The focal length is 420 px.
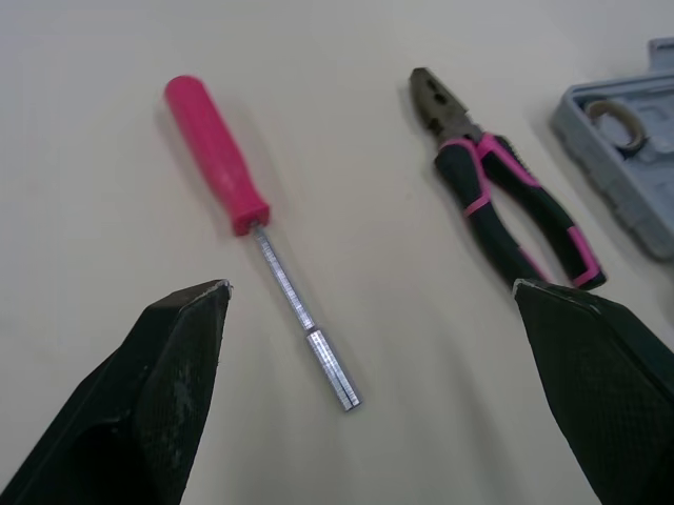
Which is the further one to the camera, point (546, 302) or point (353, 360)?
point (353, 360)

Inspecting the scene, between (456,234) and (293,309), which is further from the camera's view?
(456,234)

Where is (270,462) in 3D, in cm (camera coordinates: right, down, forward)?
(-2.5, 7.4, 14.6)

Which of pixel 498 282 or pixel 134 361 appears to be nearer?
pixel 134 361

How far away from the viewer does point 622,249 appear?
21.9 centimetres

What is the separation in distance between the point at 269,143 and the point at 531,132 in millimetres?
161

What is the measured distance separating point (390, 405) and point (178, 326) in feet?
0.386

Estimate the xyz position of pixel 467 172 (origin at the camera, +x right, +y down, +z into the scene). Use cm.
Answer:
(6.5, -4.2, 20.7)

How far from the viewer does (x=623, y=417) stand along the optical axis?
0.064 m

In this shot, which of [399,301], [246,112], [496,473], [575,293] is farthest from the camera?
[246,112]

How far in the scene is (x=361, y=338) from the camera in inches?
6.96

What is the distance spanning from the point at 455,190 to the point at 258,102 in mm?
120

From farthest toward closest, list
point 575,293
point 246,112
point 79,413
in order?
point 246,112
point 575,293
point 79,413

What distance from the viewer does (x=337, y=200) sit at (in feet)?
0.682

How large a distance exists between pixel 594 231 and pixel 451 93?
119 millimetres

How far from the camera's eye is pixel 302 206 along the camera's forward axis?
20.3 centimetres

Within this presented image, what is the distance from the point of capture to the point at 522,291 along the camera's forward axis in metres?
0.098

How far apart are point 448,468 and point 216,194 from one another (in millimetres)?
155

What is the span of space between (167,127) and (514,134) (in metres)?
0.200

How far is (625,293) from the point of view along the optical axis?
0.675ft

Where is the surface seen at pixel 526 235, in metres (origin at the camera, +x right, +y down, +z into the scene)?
(0.097, -0.011, 0.213)

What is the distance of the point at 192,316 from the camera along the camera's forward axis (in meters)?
0.076

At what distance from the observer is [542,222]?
211 mm
